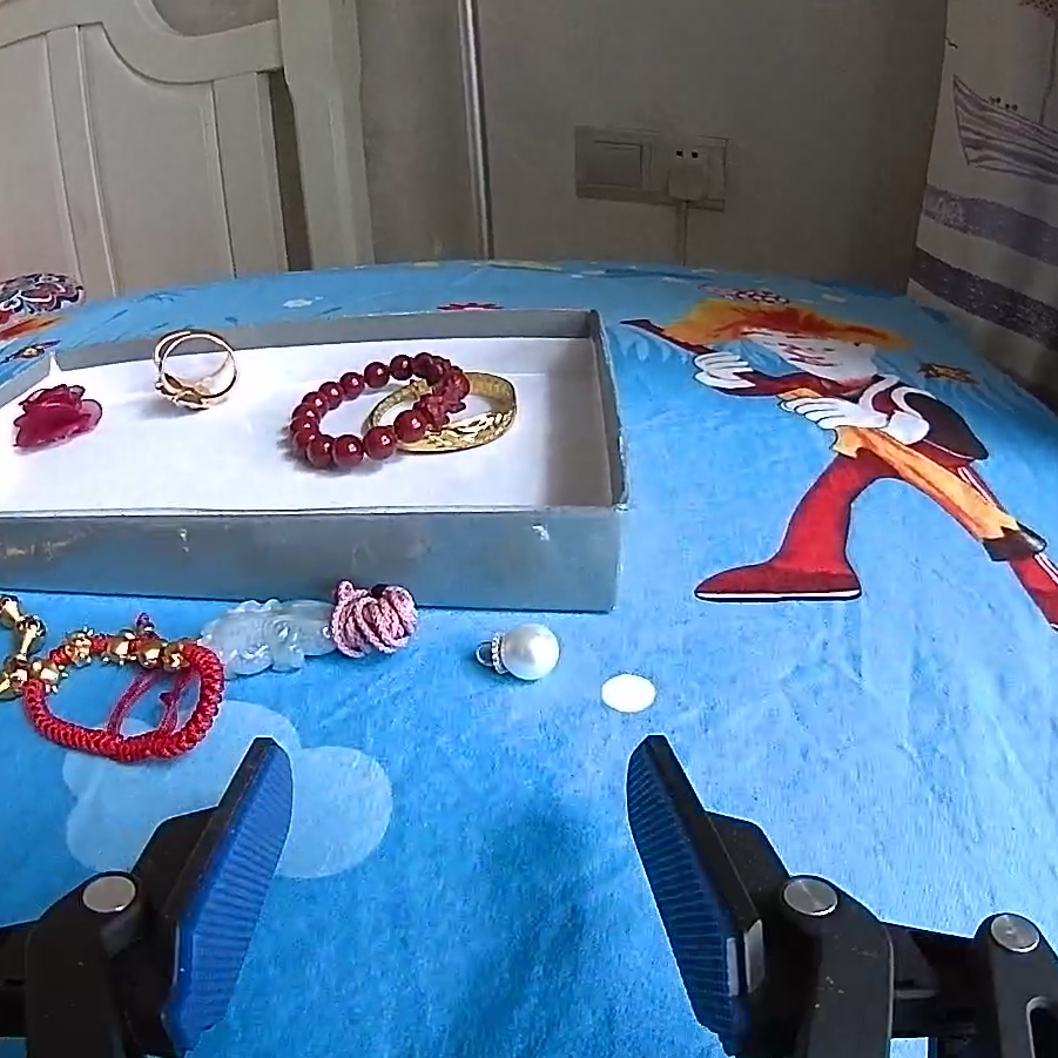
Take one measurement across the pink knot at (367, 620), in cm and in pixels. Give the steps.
Physical size ~ 2.2 cm
Opposite edges: (331, 617), (416, 626)
Size in pixels = sqrt((416 - 331)**2 + (626 - 617)**2) = 85 px
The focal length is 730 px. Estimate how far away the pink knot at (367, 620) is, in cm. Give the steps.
Depth = focal length * physical size / size in pixels = 730 * 2.2 / 85 = 18.9 cm
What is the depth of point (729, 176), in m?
0.690
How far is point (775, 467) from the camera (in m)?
0.249
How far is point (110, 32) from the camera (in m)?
0.724
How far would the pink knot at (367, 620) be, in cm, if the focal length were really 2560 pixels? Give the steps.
Depth = focal length * physical size / size in pixels = 2560 * 2.2 / 85 = 66.3 cm
